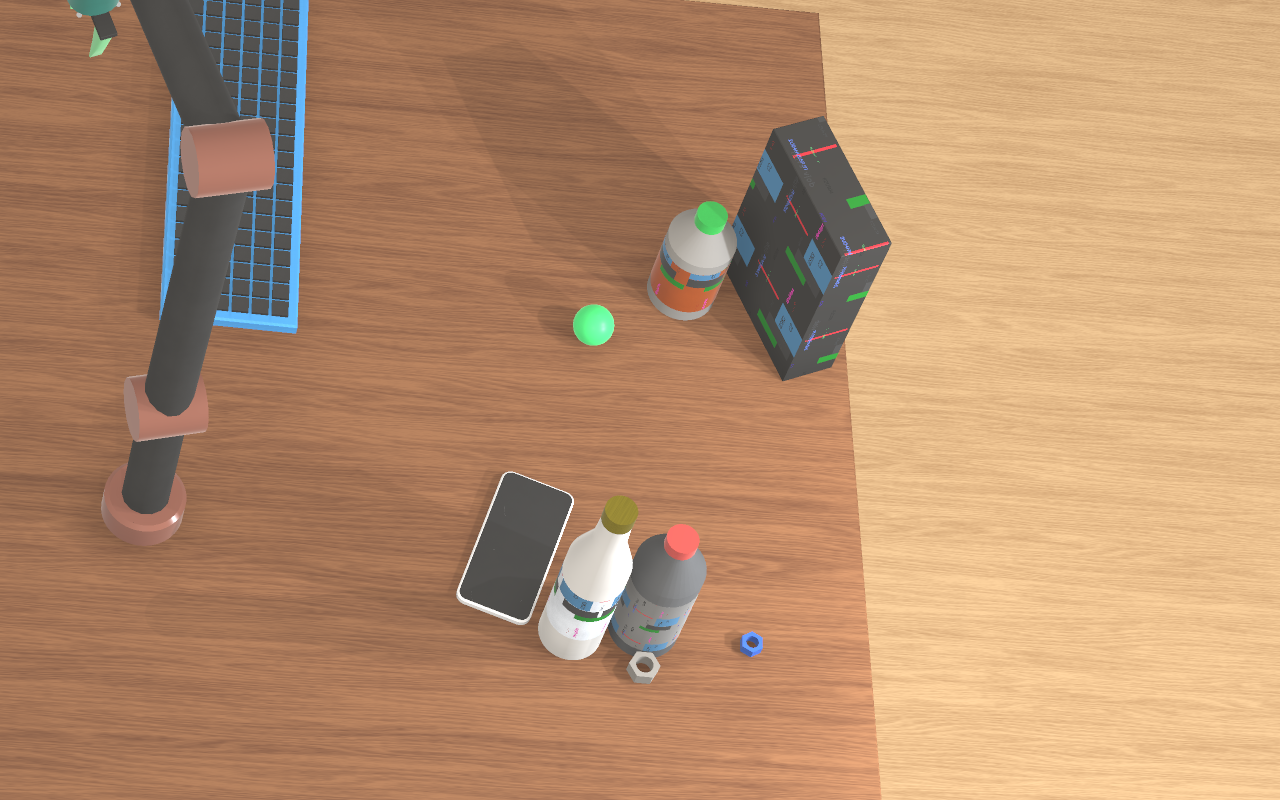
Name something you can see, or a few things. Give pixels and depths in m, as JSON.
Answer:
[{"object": "box", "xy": [805, 248], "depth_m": 3.853}, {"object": "phone", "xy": [515, 548], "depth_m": 3.809}]

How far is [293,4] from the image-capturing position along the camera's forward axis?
406.4 cm

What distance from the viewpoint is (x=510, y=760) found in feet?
12.151

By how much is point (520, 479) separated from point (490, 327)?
0.173 meters

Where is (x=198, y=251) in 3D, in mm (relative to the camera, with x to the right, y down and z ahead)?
(-360, -121, 3331)

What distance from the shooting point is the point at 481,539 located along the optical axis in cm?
380.6

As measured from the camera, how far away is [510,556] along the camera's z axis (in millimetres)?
3803

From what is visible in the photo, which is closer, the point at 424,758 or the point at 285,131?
the point at 424,758

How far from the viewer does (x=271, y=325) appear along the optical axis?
3.872m

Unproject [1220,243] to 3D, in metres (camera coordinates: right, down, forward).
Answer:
(0.757, -0.204, 5.327)

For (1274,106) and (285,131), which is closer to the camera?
(285,131)

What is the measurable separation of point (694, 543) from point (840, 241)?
33.7cm

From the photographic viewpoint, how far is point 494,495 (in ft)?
12.581

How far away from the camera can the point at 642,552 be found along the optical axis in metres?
3.697

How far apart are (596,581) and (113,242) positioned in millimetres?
611

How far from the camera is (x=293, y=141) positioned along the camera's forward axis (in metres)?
3.979

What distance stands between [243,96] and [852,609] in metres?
0.780

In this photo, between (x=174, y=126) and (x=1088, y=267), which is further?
(x=1088, y=267)
